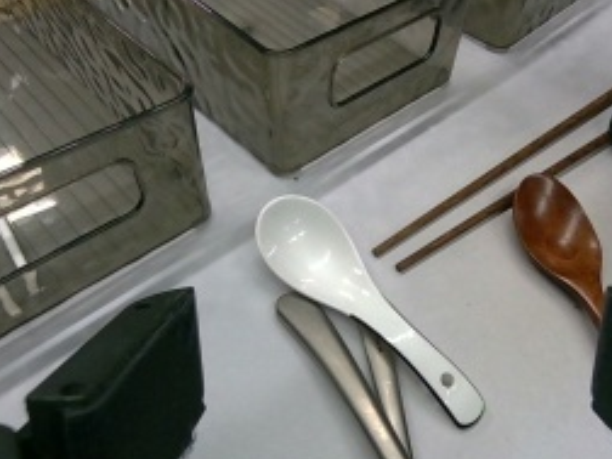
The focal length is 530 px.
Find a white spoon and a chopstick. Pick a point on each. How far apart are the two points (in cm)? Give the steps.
White spoon: at (304, 244), depth ≈ 25.2 cm
Chopstick: at (554, 129), depth ≈ 33.1 cm
Offset across the image ≈ 16.8 cm
Depth offset = 33.1 - 25.2 = 7.9 cm
Straight-line distance = √(offset across the image² + depth offset²) = √(16.8² + 7.9²) = 18.6 cm
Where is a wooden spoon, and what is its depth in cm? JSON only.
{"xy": [552, 222], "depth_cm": 26.6}
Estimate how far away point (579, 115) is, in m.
0.341
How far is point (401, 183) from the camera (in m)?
0.299
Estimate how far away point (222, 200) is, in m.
0.281
